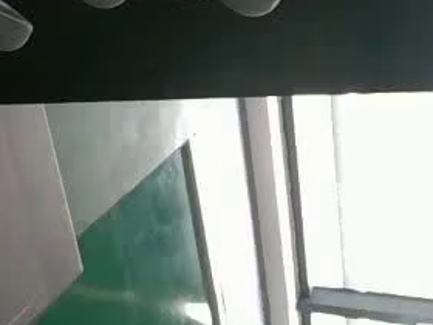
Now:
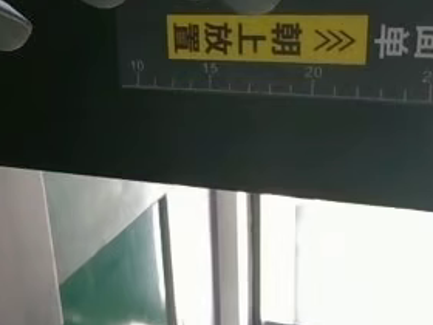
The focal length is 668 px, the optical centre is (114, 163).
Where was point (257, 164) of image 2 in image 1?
[258, 65]
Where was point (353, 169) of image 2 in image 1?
[357, 55]
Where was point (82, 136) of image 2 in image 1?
[77, 62]
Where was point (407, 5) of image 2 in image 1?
out of view
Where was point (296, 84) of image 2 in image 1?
out of view
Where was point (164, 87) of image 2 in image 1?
out of view
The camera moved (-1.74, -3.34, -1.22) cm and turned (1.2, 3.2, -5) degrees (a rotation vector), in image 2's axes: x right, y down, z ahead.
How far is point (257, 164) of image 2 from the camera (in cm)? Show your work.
In image 1: (258, 65)
Lens distortion: small
Corrected for the turn = (258, 65) rotated by (-1.2, -3.2, 5) degrees = (226, 91)
Disparity in y = 91 − 164 = -73 px
Pixels from centre = 91 − 163 = -72 px
Depth = (focal length × move down − pixels from centre × move ahead) ÷ disparity = (668 × (-3.34) − (-72) × (-1.22)) ÷ (-73) = (-2231.12 − 87.84) ÷ (-73) = -2318.96 ÷ (-73) = 31.8 cm
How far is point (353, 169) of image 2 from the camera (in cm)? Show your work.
In image 1: (357, 55)
Lens distortion: small
Corrected for the turn = (357, 55) rotated by (-1.2, -3.2, 5) degrees = (323, 91)
Disparity in y = 91 − 169 = -78 px
Pixels from centre = 91 − 163 = -72 px
Depth = (focal length × move down − pixels from centre × move ahead) ÷ disparity = (668 × (-3.34) − (-72) × (-1.22)) ÷ (-78) = (-2231.12 − 87.84) ÷ (-78) = -2318.96 ÷ (-78) = 29.7 cm
